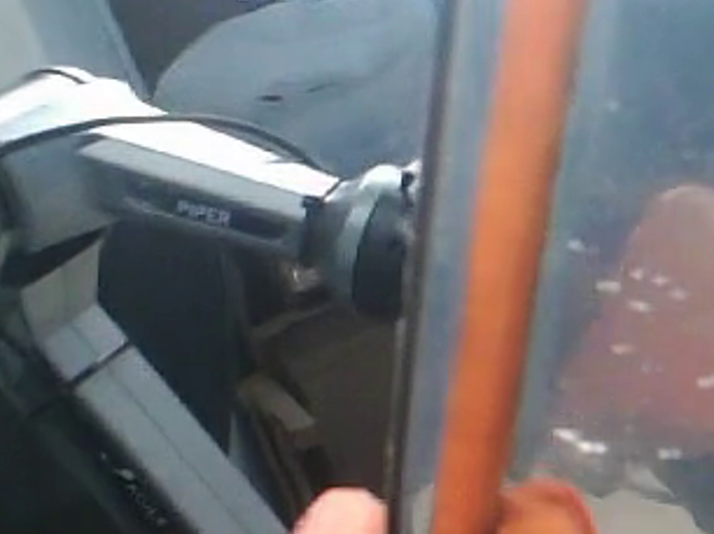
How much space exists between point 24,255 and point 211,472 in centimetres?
12.1

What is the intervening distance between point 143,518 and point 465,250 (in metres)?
0.42

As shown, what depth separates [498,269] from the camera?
95 millimetres

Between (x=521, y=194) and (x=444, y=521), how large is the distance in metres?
0.03

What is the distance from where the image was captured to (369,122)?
163.7 centimetres

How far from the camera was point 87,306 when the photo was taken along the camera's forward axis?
0.51m

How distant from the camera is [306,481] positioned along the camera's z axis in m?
1.98

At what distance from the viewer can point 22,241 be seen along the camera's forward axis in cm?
47.1

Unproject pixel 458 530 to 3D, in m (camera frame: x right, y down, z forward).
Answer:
(0.009, 0.023, 0.101)

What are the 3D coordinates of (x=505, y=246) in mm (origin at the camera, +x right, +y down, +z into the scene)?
(12, -2, 94)

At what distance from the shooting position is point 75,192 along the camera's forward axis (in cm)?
47.2

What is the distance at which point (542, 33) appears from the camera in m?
0.09

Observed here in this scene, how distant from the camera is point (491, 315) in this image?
0.10 meters

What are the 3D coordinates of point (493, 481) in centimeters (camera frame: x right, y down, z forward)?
(1.2, 1.9, 10.1)

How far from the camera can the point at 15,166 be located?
0.46m
